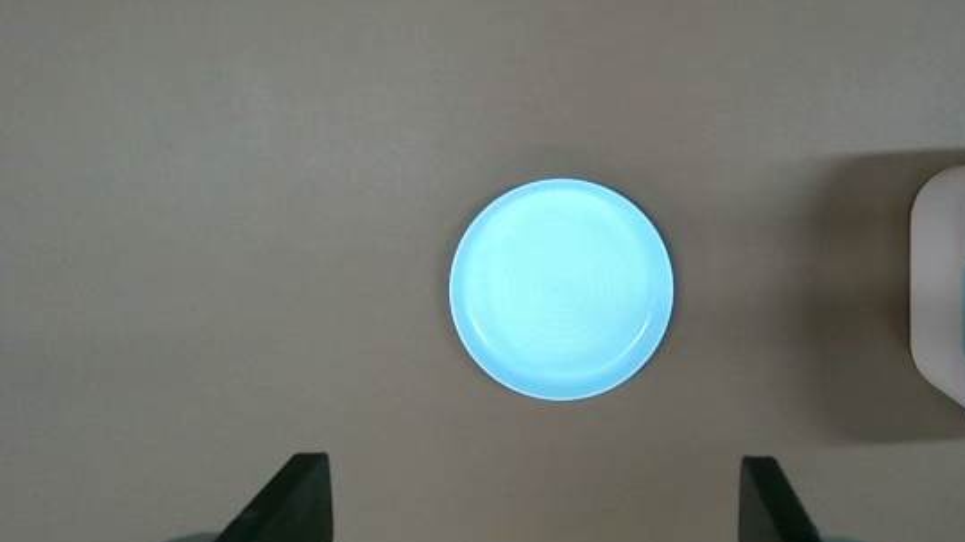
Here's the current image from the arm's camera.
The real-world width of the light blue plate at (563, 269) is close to 7.3 inches.
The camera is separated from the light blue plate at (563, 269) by 23.1 inches.
